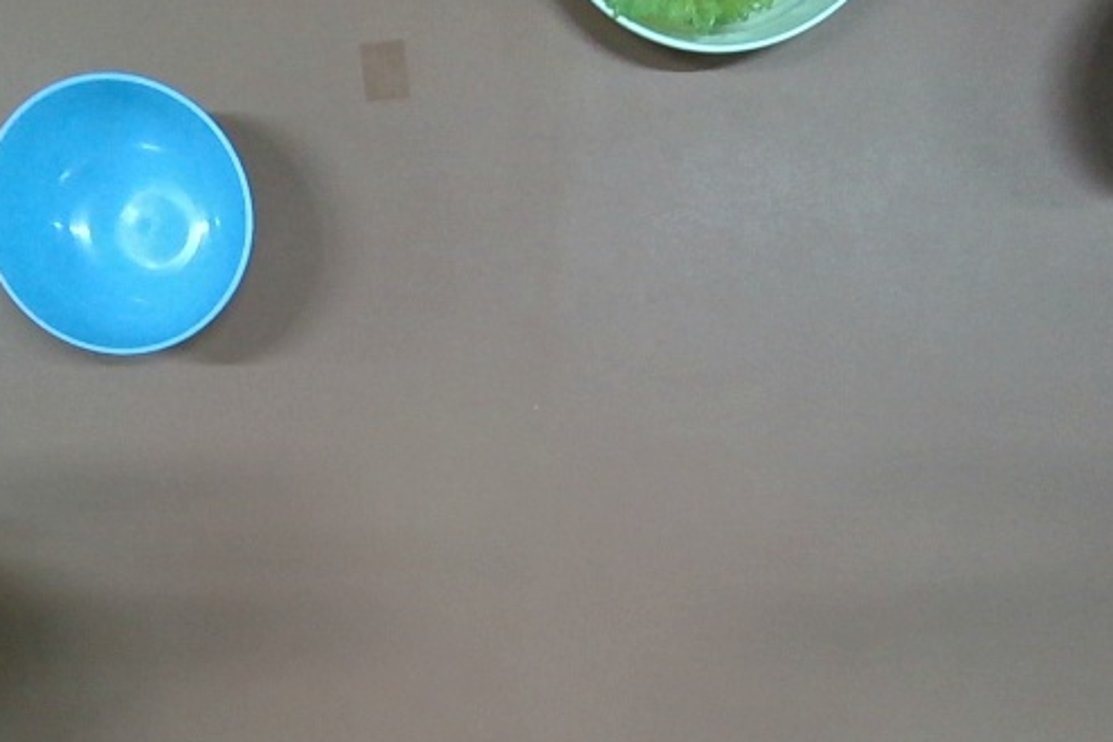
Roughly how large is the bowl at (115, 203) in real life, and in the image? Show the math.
Actual span ≈ 13.5 cm
Edge pixels: (15, 112), (215, 313)
Span in the image = √((215 - 15)² + (313 - 112)²) = 284 px
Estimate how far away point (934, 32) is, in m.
0.468
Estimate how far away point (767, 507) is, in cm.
51.4
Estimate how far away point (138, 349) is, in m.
0.442
